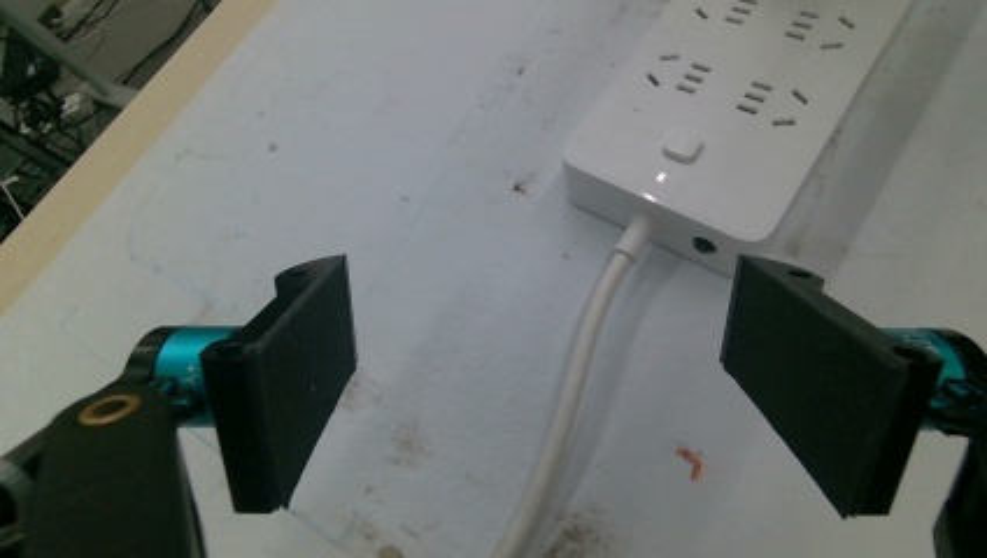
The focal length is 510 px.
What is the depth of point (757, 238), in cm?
17.2
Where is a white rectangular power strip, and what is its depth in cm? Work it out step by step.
Location: (704, 133)
Endpoints: (644, 44), (820, 148)
Apparent span = √((820 − 644)² + (148 − 44)²) = 204 px
Actual span ≈ 8.4 cm
Distance = focal length × actual span / apparent span = 510 × 8.4 / 204 = 21.0 cm
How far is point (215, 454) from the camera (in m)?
0.219
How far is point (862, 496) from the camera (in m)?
0.071
